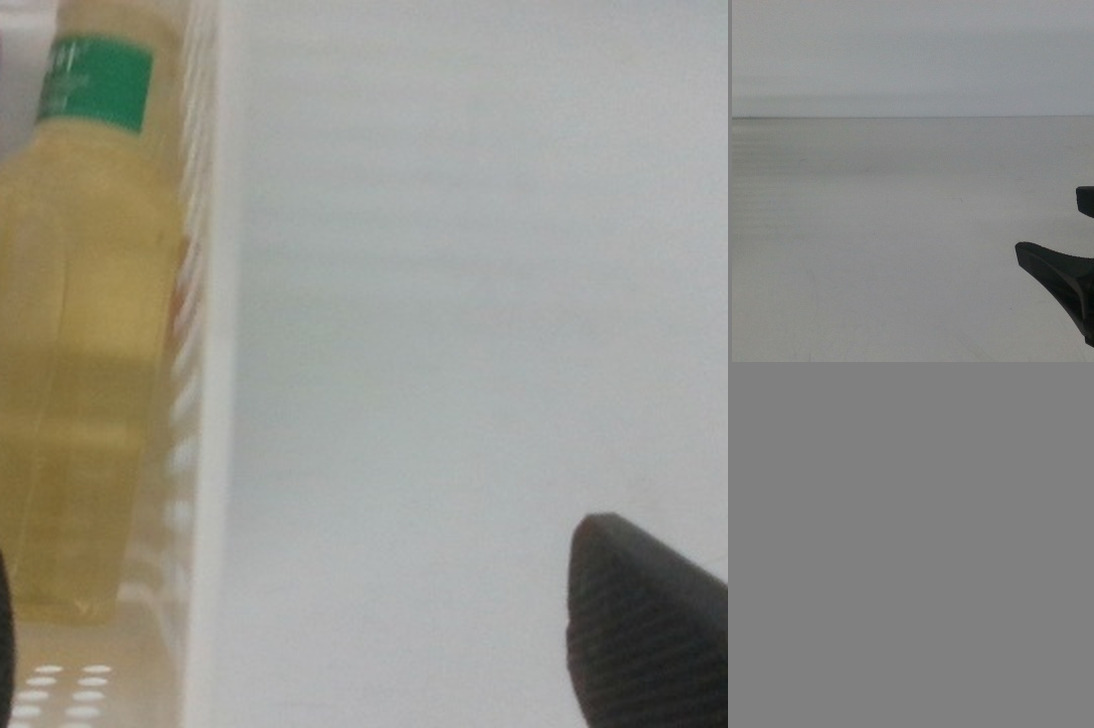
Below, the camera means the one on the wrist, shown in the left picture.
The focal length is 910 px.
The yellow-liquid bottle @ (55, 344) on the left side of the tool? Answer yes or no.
yes

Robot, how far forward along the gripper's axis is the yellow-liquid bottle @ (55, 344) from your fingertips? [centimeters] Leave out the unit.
13.2

